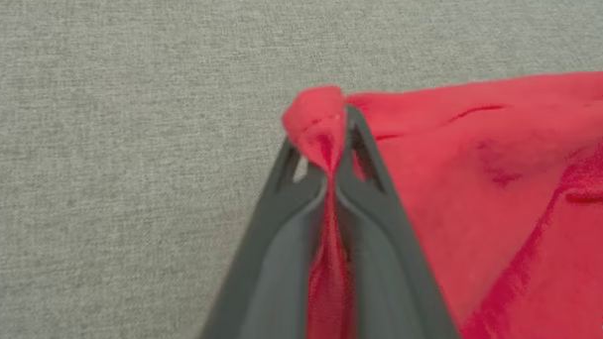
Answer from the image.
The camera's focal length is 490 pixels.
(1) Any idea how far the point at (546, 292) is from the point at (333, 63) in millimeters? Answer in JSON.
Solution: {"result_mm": 117}
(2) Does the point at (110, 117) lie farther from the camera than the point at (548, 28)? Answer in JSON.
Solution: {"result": false}
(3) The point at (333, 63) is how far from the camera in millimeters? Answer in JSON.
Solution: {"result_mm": 206}
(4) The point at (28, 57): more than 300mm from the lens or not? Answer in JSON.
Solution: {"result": false}
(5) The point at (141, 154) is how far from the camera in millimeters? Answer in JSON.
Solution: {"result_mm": 168}
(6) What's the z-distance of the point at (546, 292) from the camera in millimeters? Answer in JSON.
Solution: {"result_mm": 168}
